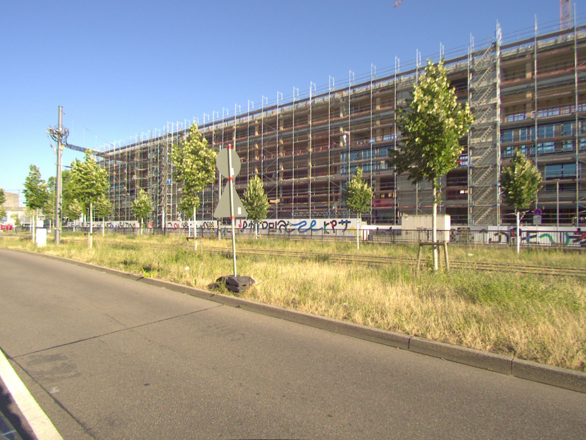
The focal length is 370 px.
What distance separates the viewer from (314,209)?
51.9 m

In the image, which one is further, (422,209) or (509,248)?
(422,209)

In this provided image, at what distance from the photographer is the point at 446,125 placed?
884cm

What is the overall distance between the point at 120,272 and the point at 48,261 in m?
6.14

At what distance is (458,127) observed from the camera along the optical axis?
8.83 m

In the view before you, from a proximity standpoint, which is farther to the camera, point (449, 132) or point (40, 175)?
point (40, 175)

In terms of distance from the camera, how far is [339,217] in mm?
51508

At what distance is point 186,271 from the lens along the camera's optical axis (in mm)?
9241

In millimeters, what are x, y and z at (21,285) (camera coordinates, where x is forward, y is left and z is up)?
(8443, 6573, -1538)

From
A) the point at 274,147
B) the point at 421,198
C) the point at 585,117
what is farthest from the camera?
the point at 274,147

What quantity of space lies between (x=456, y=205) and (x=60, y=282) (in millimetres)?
40283

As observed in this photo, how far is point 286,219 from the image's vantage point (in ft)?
157

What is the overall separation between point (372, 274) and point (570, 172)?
36.9m

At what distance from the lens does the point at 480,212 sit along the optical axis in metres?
41.5

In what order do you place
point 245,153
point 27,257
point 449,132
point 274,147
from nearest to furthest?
point 449,132 < point 27,257 < point 274,147 < point 245,153

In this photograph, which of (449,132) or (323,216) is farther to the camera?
(323,216)

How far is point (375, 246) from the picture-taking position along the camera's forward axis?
24400 mm

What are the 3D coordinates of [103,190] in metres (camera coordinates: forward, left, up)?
(21.87, 11.71, 1.77)

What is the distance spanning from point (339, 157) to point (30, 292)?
50182 millimetres

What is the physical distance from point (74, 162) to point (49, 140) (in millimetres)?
5137

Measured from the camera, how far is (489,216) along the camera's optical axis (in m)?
41.0

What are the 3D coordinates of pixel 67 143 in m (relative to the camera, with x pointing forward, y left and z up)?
(25.15, 16.14, 5.30)

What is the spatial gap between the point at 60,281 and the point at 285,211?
153 feet
